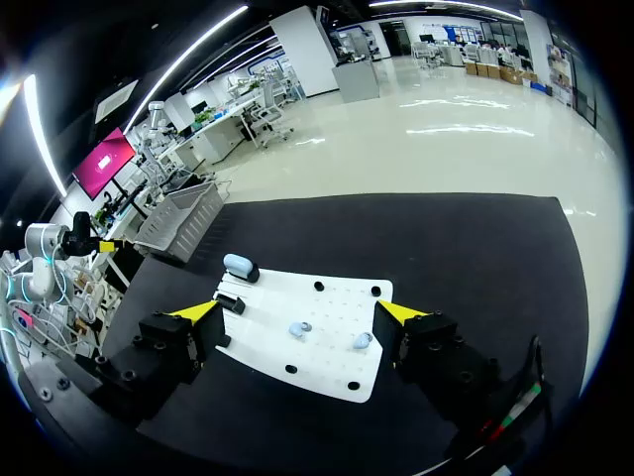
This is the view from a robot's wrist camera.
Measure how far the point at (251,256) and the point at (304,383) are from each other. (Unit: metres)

0.254m

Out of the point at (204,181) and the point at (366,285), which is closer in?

the point at (366,285)

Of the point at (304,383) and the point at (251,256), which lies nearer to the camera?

the point at (304,383)

